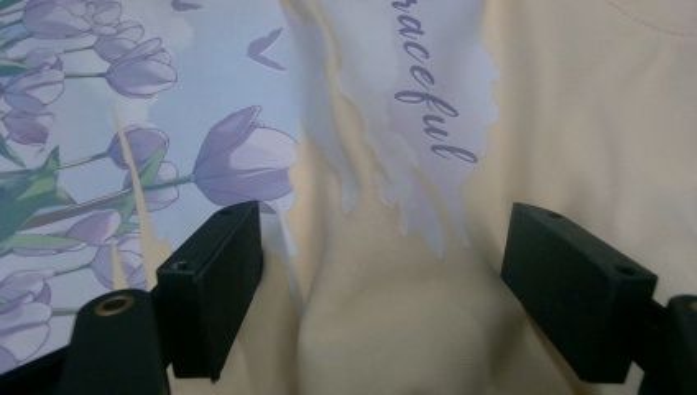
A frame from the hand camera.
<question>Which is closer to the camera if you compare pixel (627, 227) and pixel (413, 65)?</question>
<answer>The nearer one is pixel (627, 227).</answer>
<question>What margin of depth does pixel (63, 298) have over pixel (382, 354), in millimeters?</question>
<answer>Roughly 21 mm.</answer>
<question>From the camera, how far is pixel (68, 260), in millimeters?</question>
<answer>It's about 105 mm away.</answer>
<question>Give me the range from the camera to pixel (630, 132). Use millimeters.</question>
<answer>Looks like 101 mm.</answer>
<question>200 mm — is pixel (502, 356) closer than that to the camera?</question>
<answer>yes</answer>
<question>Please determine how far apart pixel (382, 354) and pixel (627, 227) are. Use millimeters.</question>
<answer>Around 71 mm.</answer>
